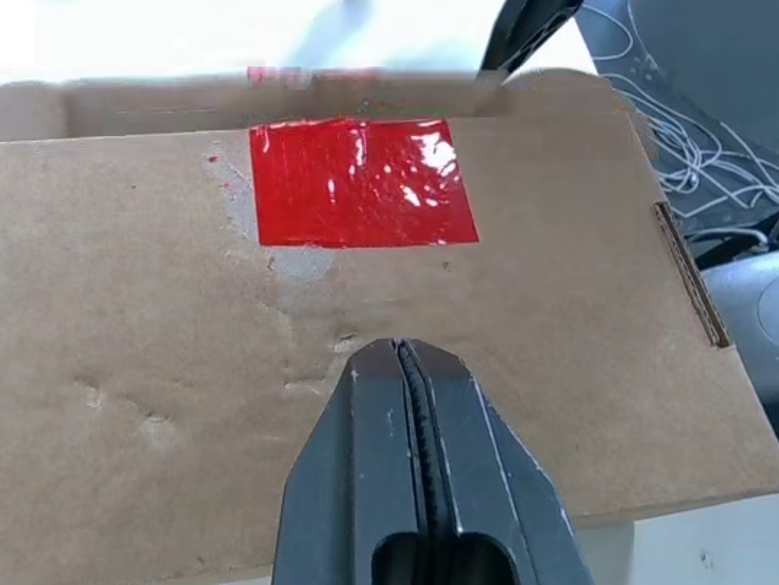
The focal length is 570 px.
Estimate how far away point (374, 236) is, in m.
0.11
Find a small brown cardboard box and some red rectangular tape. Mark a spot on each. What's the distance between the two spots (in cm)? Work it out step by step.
Small brown cardboard box: at (136, 365), depth: about 9.2 cm
Red rectangular tape: at (339, 183), depth: about 11.1 cm
Gap across the image: about 4.7 cm
Depth gap = 11.1 - 9.2 = 1.9 cm
Total distance = sqrt(gap across the image^2 + depth gap^2) = sqrt(4.7^2 + 1.9^2) = 5.1 cm
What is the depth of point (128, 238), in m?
0.10
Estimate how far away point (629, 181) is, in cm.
11.9
